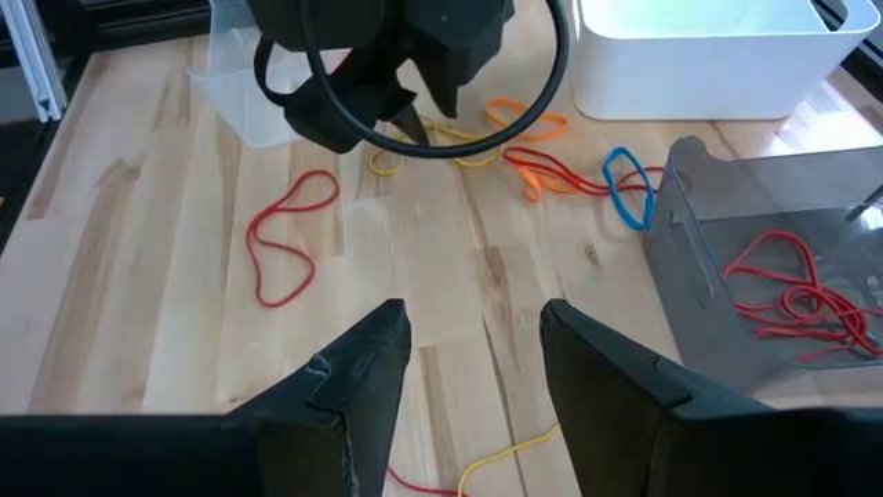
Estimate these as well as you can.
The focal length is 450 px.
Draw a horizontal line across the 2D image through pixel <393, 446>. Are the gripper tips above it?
Yes.
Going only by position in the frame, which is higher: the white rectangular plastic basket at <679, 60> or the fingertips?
The white rectangular plastic basket at <679, 60>.
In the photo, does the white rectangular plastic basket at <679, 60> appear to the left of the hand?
No.
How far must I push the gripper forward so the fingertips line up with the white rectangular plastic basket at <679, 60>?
251 mm.
